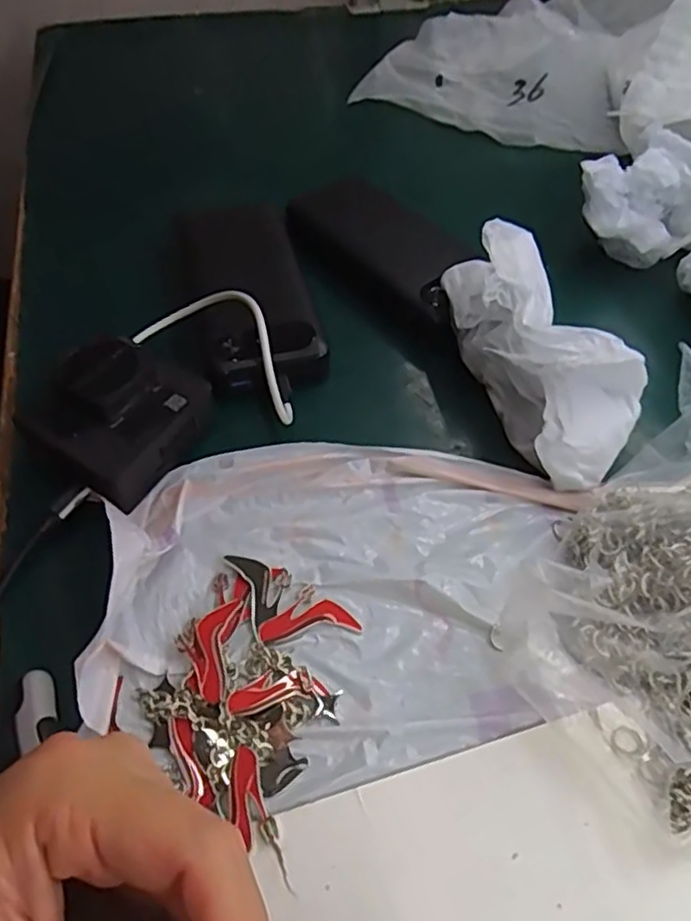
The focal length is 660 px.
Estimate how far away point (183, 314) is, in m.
0.34
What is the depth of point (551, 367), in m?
0.32
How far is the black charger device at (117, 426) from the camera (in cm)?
34.5
